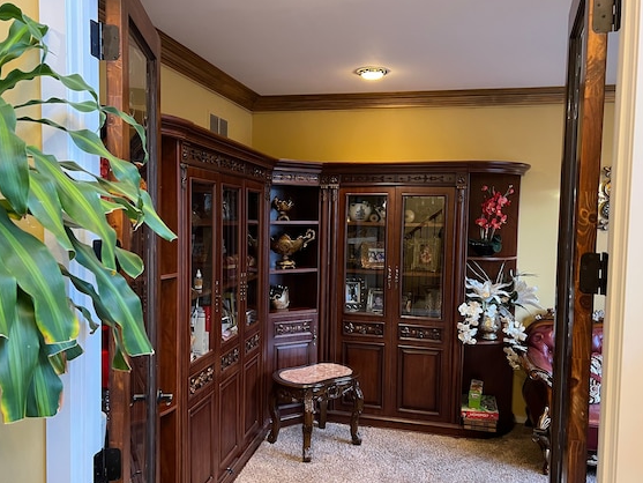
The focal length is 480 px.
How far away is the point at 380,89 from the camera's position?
3839mm

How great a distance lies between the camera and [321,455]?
325 cm

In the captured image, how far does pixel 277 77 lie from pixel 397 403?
2.65m

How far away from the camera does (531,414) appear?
3.45 metres

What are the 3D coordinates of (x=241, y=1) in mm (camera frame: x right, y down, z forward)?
(-374, -1122, 2240)

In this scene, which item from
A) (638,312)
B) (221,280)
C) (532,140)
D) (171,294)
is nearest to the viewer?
(638,312)

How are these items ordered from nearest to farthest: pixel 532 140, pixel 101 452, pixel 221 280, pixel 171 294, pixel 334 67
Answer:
pixel 101 452 → pixel 171 294 → pixel 221 280 → pixel 334 67 → pixel 532 140

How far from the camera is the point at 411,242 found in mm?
3714

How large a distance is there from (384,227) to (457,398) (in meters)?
1.42

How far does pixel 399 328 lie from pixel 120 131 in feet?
9.58

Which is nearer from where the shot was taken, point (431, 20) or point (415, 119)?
point (431, 20)

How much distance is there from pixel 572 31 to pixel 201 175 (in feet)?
5.67

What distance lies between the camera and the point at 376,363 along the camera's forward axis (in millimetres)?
3763

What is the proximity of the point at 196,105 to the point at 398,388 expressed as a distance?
2.58 m

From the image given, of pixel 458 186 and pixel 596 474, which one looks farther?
pixel 458 186

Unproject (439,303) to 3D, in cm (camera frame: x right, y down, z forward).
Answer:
(90, 47, 365)

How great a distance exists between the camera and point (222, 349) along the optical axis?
109 inches

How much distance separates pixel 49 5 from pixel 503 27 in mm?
2209

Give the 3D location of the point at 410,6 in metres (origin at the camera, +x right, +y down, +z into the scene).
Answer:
(0.42, -1.11, 2.27)

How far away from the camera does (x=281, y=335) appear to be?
142 inches

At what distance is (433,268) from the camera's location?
3.68 meters

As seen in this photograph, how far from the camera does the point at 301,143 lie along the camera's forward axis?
4201 millimetres
